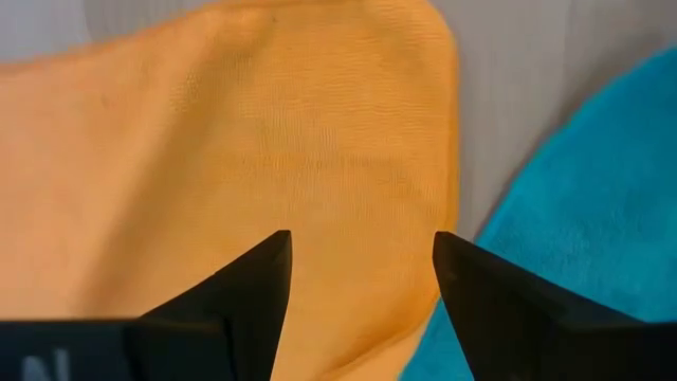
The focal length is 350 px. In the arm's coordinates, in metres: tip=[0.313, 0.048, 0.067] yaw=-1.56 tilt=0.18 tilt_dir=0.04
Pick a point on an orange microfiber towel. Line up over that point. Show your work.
Orange microfiber towel: at (250, 122)
Spot straight below the gripper: (359, 201)
Gap right in the picture: about -0.057 m
Gap up in the picture: about 0.041 m
Picture right, in the arm's axes = (cos(yaw), sin(yaw)) = (cos(-1.56), sin(-1.56)) = (0.011, -1.000)
Picture up, in the arm's axes = (-sin(yaw), cos(yaw)) = (1.000, 0.011)
Move = gap right * picture right + gap up * picture up = -0.057 * (0.011, -1.000) + 0.041 * (1.000, 0.011) = (0.040, 0.057) m
Goal = tip + move = (0.313, 0.048) + (0.040, 0.057) = (0.353, 0.105) m
Distance to move = sqrt(0.040^2 + 0.057^2) = 0.070 m
Lined up before the move (within 0.02 m)? 0.070 >= 0.02, so no
